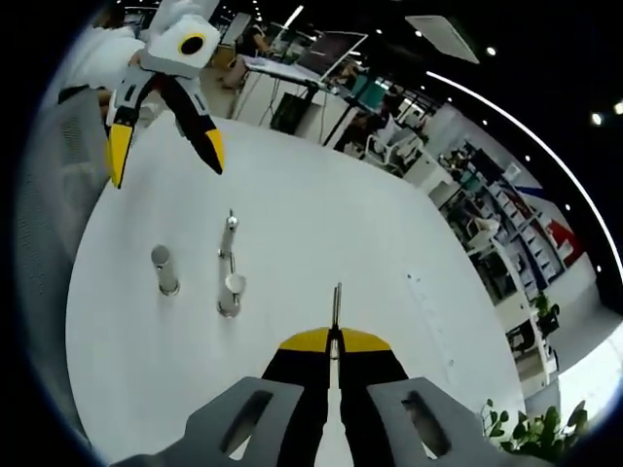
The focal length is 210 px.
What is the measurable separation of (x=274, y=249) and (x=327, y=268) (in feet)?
0.281

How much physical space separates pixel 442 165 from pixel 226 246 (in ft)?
15.780

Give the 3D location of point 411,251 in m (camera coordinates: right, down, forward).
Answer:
(0.220, 0.035, 0.492)

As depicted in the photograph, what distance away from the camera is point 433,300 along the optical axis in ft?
1.351

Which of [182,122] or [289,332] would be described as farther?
[289,332]

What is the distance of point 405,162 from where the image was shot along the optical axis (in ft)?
10.559

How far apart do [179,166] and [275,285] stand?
0.877ft

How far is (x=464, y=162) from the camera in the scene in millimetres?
3292

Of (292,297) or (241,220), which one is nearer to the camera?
(292,297)

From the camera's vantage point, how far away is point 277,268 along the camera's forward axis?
10.59 inches

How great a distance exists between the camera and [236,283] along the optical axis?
0.159 metres

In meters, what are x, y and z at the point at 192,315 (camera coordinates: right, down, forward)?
(-0.138, 0.082, 0.172)

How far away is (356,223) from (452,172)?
420.1 centimetres

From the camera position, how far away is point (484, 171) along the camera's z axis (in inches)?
109.90

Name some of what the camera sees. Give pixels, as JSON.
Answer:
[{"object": "cotter pin", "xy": [337, 307]}]

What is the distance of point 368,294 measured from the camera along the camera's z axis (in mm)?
323

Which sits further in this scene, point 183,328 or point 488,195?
point 488,195

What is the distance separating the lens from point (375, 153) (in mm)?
2206
